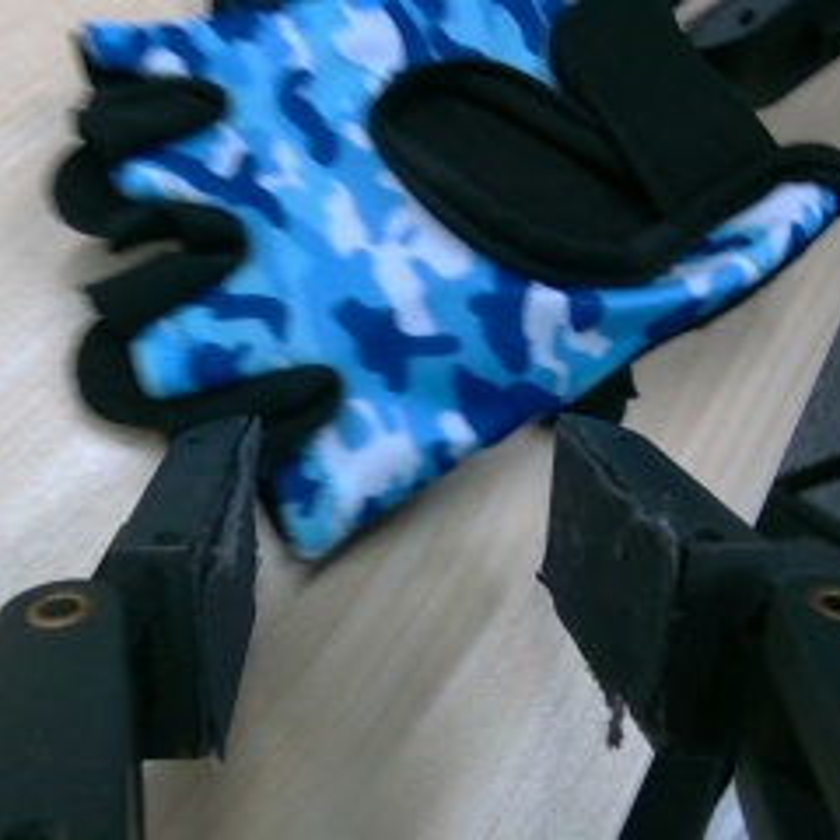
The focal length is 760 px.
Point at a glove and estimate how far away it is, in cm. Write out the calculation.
Location: (456, 229)
Edge pixels: (94, 304), (828, 221)
Apparent span = √((828 − 94)² + (304 − 221)²) = 739 px
Actual span ≈ 11.5 cm
Distance = focal length × actual span ÷ apparent span = 760 × 11.5 ÷ 739 = 11.8 cm
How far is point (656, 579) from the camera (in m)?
0.072
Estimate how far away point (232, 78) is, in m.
0.122
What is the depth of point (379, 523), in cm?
11.8
